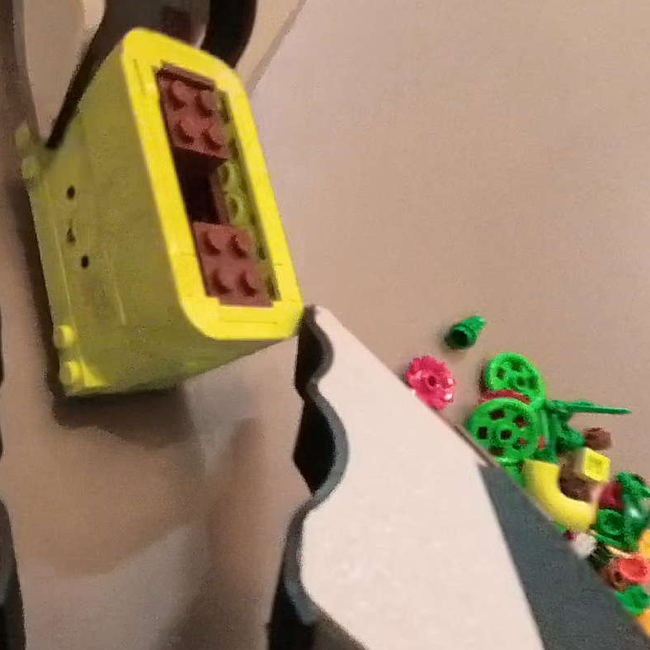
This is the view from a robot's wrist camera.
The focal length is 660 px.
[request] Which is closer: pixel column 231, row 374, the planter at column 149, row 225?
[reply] planter at column 149, row 225
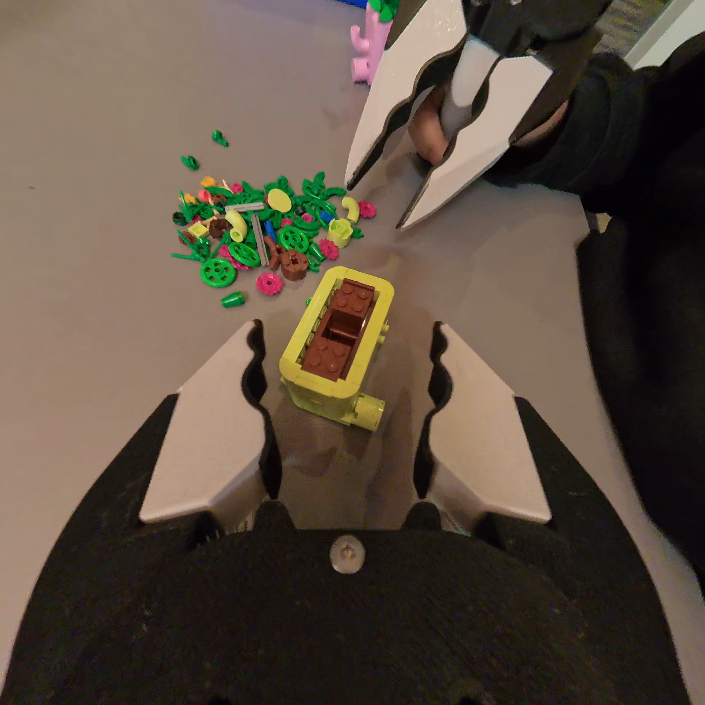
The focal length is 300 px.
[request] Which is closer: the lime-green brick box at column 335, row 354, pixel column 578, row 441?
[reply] lime-green brick box at column 335, row 354
